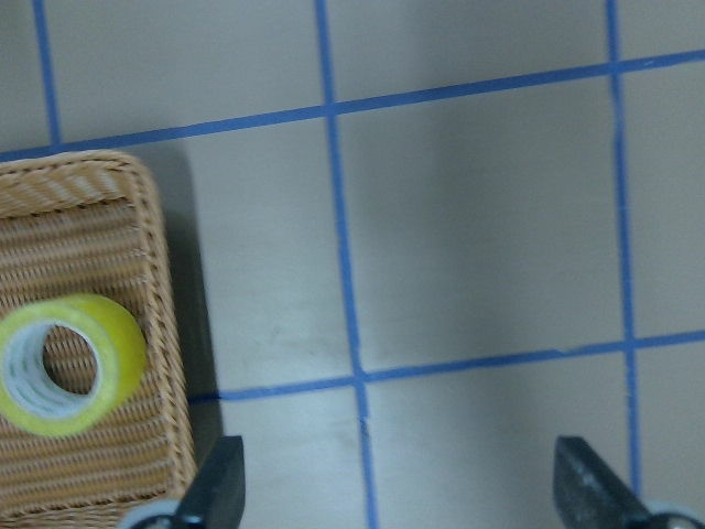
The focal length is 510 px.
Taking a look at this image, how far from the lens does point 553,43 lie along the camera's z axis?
1.484ft

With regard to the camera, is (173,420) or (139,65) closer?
(173,420)

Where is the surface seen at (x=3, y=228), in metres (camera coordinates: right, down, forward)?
(-0.317, -0.031, 0.456)

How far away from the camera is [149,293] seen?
0.411m

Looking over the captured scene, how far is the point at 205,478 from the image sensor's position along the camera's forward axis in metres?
0.121

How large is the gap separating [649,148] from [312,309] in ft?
1.123

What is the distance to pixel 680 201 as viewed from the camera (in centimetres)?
47.0

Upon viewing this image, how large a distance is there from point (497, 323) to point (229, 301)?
0.250m

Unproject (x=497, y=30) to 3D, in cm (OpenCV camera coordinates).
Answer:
(12.4, -20.6, 45.0)

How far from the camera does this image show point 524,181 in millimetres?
465

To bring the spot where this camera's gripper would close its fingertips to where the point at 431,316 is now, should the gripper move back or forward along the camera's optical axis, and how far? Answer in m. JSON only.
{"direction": "forward", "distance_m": 0.315}

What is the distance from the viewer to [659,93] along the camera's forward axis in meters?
0.459

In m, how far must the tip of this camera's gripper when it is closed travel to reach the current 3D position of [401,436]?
0.345

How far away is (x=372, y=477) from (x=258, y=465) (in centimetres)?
11.1

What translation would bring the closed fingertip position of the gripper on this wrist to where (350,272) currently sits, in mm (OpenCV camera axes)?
(-18, -50, 310)

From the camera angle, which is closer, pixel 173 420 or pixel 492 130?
pixel 173 420

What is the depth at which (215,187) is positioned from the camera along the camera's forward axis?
0.461 m

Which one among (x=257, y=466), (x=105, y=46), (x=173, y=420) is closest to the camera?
(x=173, y=420)

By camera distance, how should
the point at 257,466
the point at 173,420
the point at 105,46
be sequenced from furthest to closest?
the point at 257,466 → the point at 105,46 → the point at 173,420

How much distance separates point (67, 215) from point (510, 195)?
0.401 meters

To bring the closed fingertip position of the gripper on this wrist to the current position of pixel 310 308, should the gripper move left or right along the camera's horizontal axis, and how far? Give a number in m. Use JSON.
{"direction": "left", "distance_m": 0.056}

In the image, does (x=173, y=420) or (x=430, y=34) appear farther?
(x=430, y=34)

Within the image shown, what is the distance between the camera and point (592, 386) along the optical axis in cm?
48.6

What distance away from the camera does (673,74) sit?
45.7cm

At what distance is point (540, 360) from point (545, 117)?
0.225 meters

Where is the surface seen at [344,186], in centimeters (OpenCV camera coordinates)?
(-1.2, -7.0, 46.2)

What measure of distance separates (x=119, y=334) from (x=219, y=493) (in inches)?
13.51
